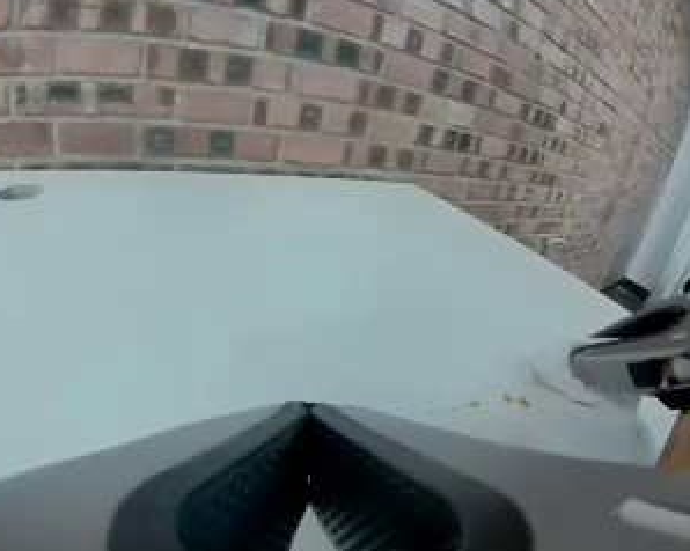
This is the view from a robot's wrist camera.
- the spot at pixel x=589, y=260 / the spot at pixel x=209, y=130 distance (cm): 206.8
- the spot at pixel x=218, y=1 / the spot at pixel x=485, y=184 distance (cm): 78.9
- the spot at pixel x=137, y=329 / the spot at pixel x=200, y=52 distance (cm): 42.3
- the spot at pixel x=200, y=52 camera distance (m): 0.414
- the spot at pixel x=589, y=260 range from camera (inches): 70.8
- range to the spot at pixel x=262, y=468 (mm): 83
